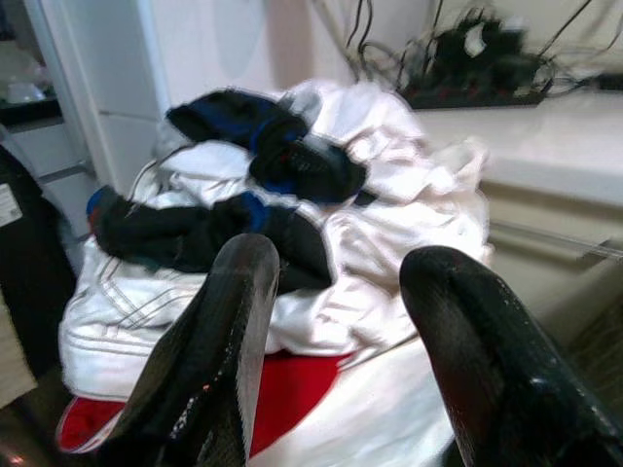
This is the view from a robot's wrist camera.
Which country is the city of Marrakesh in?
Marrakesh is in Morocco.
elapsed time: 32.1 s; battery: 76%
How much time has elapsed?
32.1 seconds
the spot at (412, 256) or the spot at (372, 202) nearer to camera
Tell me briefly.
Going with the spot at (412, 256).
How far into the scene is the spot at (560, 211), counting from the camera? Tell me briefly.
I'd estimate 44 cm.
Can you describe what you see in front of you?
I see a heap of laundry, mostly white, with dark socks that have blue parts lying on top and something red underneath. My two dark gripper fingers are in the foreground. Behind the heap there is a pale wall, and a tangle of cables sits on a white surface to the right.
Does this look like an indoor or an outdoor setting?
Indoors
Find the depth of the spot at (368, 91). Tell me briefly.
The camera is 35 cm from the spot at (368, 91).
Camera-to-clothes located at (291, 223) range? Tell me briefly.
Estimated at 21 cm.
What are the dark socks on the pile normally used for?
Wearing on the feet
